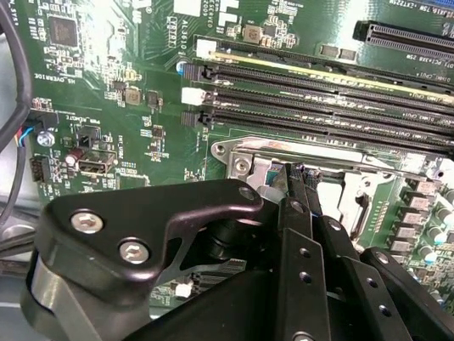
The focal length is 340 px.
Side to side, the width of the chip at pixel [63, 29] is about 1.2 centimeters.
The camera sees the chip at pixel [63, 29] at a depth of 14.6 centimeters.
